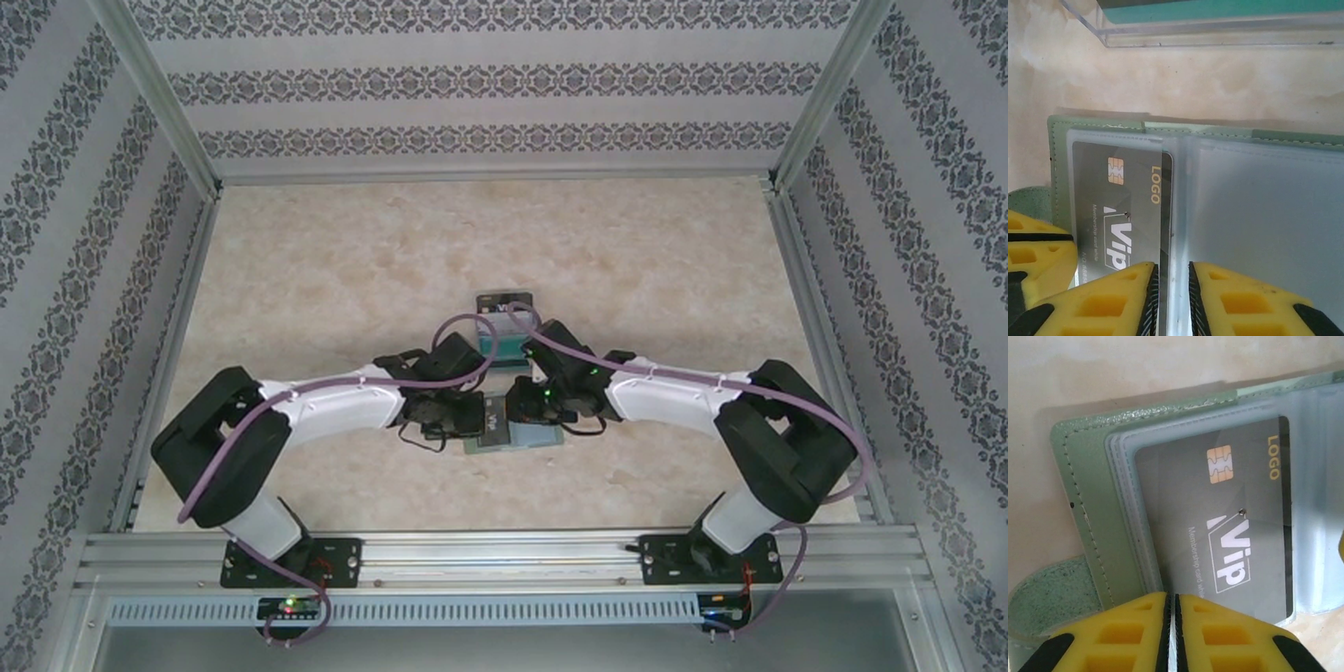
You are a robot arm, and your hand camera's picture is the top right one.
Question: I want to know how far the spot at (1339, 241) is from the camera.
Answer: Approximately 8.0 cm.

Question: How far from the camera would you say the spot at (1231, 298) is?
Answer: Approximately 7.0 cm.

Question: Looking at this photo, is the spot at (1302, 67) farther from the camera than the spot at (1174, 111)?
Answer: No.

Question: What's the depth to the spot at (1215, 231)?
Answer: Approximately 9.8 cm.

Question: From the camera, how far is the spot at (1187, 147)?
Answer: Approximately 9.8 cm.

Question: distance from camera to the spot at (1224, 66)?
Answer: Approximately 9.6 cm.

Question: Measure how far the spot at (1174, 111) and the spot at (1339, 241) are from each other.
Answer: Approximately 7.1 cm.

